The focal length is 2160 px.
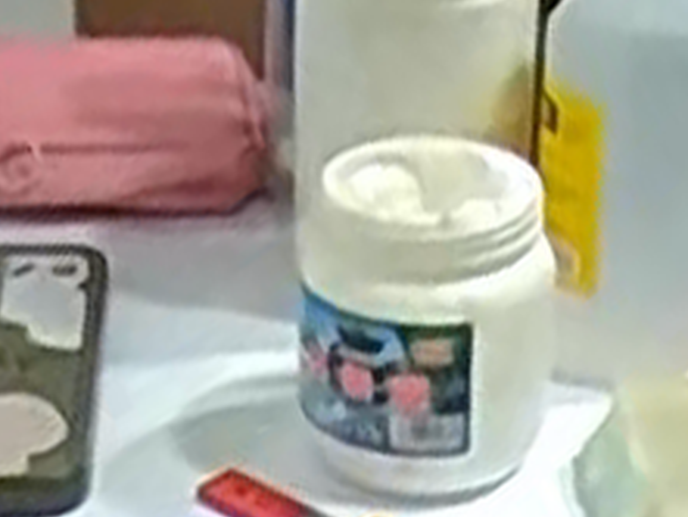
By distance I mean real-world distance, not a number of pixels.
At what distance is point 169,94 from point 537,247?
0.870 feet

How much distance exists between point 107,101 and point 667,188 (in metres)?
0.266

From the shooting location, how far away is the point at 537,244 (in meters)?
0.645

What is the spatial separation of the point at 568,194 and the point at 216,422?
13.9 centimetres

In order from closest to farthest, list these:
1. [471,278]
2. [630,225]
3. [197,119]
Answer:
[471,278]
[630,225]
[197,119]

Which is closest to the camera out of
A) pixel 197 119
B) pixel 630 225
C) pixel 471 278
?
pixel 471 278

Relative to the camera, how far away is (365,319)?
63.3 centimetres

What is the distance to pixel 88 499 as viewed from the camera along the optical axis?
2.176 feet

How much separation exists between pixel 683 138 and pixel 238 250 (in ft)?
0.643

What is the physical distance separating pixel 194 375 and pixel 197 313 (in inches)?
1.90

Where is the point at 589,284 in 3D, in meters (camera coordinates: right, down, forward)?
(0.081, 0.009, 0.710)

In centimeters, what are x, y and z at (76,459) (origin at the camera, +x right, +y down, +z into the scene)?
(-8.2, 6.2, 67.9)

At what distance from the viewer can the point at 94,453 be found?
68.2 centimetres

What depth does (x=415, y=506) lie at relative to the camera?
2.181 ft

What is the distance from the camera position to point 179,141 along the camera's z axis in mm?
840

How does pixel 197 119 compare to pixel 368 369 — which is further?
pixel 197 119

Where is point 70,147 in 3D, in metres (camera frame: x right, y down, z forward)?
(-0.104, -0.042, 0.844)

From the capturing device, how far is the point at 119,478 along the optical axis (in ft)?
2.208

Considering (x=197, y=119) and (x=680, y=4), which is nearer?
(x=680, y=4)

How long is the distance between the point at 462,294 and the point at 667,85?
0.378ft

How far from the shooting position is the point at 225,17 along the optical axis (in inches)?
38.03

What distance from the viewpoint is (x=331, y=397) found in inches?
25.50
